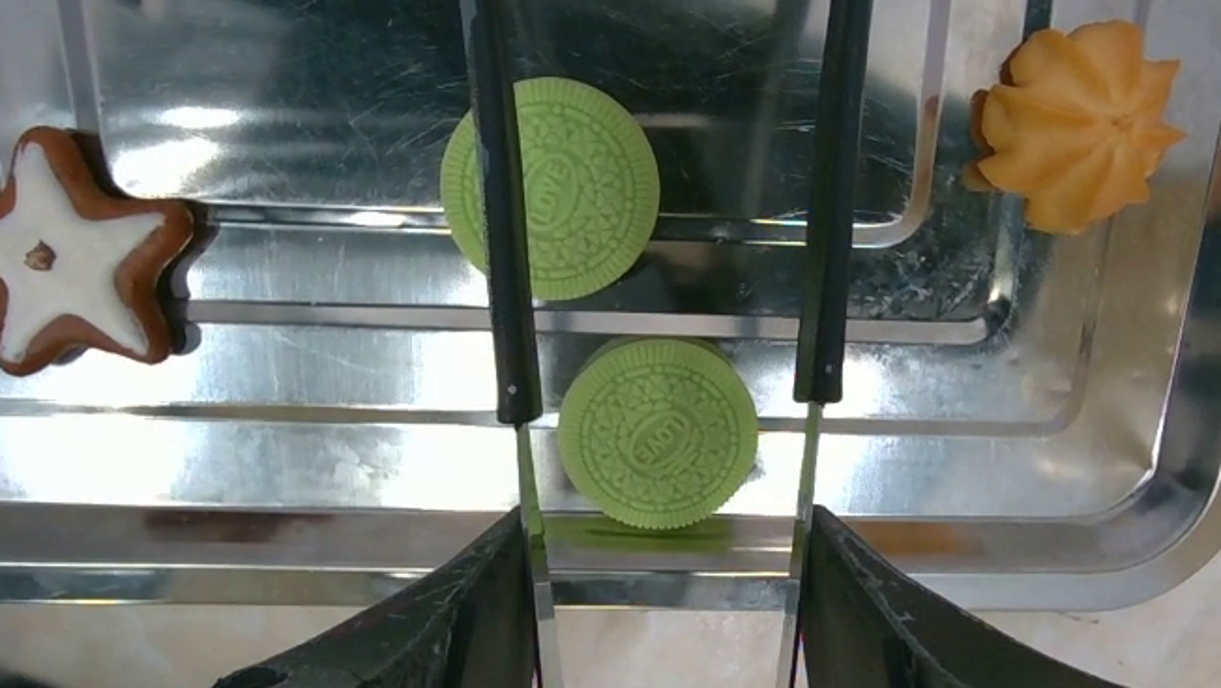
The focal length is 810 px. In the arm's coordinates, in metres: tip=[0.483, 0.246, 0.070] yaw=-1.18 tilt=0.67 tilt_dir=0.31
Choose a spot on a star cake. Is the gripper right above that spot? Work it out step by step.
Star cake: pixel (58, 272)
Going straight down, the gripper lands at: (664, 468)
Offset right in the picture ~ -0.124 m
Offset up in the picture ~ 0.043 m
Picture right, in the arm's axes = (cos(yaw), sin(yaw)) = (cos(-1.18), sin(-1.18)) = (0.381, -0.925)
Picture up, in the arm's axes = (-sin(yaw), cos(yaw)) = (0.925, 0.381)
Move = offset right * picture right + offset up * picture up = -0.124 * (0.381, -0.925) + 0.043 * (0.925, 0.381) = (-0.007, 0.131) m
New position = tip + move = (0.483, 0.246) + (-0.007, 0.131) = (0.476, 0.377) m
Length of the move = sqrt((-0.007)**2 + 0.131**2) = 0.131 m
Lined up (within 0.02 m)? 0.131 >= 0.02, so no
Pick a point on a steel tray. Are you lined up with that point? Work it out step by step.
Steel tray: pixel (1208, 478)
Going straight down, the gripper lands at: (664, 468)
Offset right in the picture ~ 0.130 m
Offset up in the picture ~ -0.004 m
Picture right, in the arm's axes = (cos(yaw), sin(yaw)) = (cos(-1.18), sin(-1.18)) = (0.381, -0.925)
Picture up, in the arm's axes = (-sin(yaw), cos(yaw)) = (0.925, 0.381)
Move = offset right * picture right + offset up * picture up = 0.130 * (0.381, -0.925) + (-0.004) * (0.925, 0.381) = (0.046, -0.122) m
New position = tip + move = (0.483, 0.246) + (0.046, -0.122) = (0.529, 0.124) m
Length of the move = sqrt(0.046**2 + (-0.122)**2) = 0.130 m
Lined up (within 0.02 m)? 0.130 >= 0.02, so no
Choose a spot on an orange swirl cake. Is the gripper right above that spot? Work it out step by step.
Orange swirl cake: pixel (1075, 124)
Going straight down, the gripper lands at: (664, 468)
Offset right in the picture ~ 0.084 m
Offset up in the picture ~ 0.075 m
Picture right, in the arm's axes = (cos(yaw), sin(yaw)) = (cos(-1.18), sin(-1.18)) = (0.381, -0.925)
Picture up, in the arm's axes = (-sin(yaw), cos(yaw)) = (0.925, 0.381)
Move = offset right * picture right + offset up * picture up = 0.084 * (0.381, -0.925) + 0.075 * (0.925, 0.381) = (0.101, -0.049) m
New position = tip + move = (0.483, 0.246) + (0.101, -0.049) = (0.584, 0.197) m
Length of the move = sqrt(0.101**2 + (-0.049)**2) = 0.112 m
Lined up (within 0.02 m)? 0.112 >= 0.02, so no
